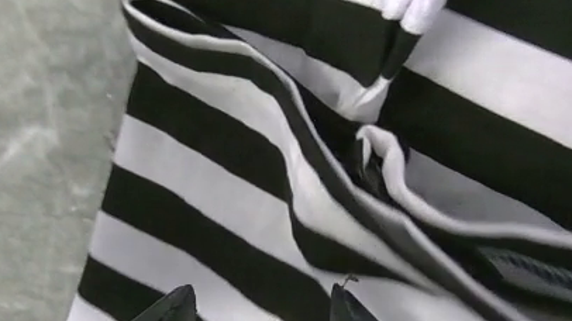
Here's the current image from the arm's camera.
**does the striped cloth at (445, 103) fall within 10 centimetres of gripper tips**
Yes.

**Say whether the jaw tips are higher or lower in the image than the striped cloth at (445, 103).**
Lower.

